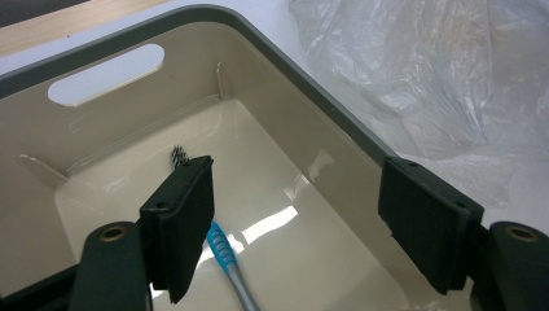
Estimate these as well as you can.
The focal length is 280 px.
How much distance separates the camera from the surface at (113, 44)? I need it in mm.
189 mm
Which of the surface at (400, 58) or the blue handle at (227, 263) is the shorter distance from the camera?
The blue handle at (227, 263)
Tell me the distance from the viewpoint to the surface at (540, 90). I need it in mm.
283 mm
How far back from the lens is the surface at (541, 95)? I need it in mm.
279 mm
